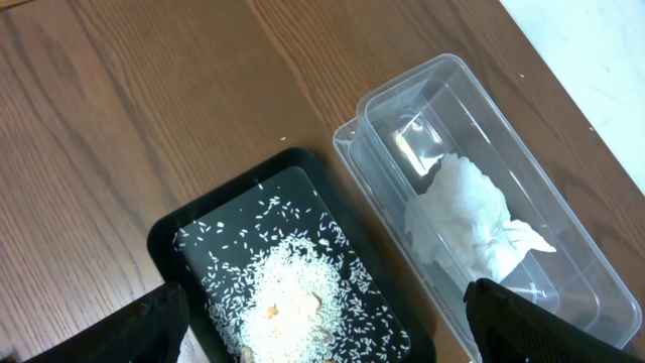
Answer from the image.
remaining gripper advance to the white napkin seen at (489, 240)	23.0 centimetres
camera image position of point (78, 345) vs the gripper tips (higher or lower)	Lower
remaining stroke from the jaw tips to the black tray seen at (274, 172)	27.3 centimetres
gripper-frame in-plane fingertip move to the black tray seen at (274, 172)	Left: 5.8 centimetres and down: 8.4 centimetres
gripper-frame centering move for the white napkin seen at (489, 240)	Right: 18.5 centimetres and down: 14.8 centimetres
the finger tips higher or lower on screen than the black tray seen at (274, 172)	Lower
